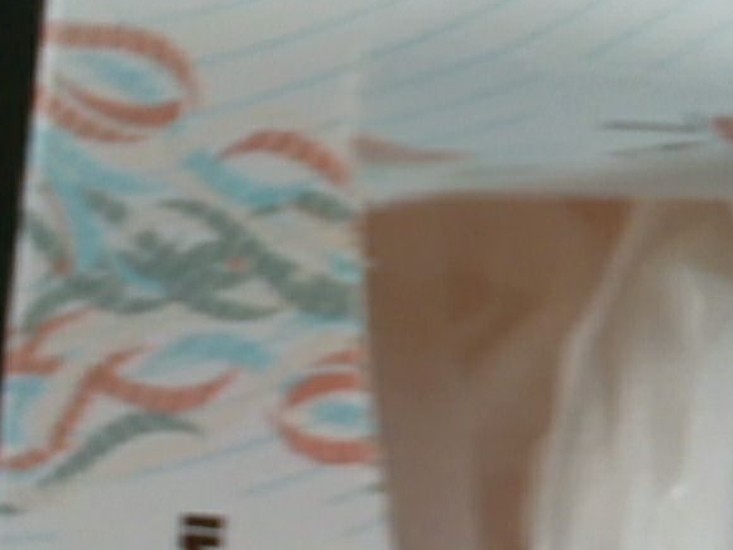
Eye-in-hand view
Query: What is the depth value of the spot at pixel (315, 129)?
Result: around 6 cm
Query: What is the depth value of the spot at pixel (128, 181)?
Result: around 6 cm
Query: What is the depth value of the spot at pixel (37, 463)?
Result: around 6 cm
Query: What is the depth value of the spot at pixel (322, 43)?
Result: around 6 cm
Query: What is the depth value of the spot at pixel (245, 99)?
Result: around 6 cm
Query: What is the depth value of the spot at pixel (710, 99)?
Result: around 6 cm
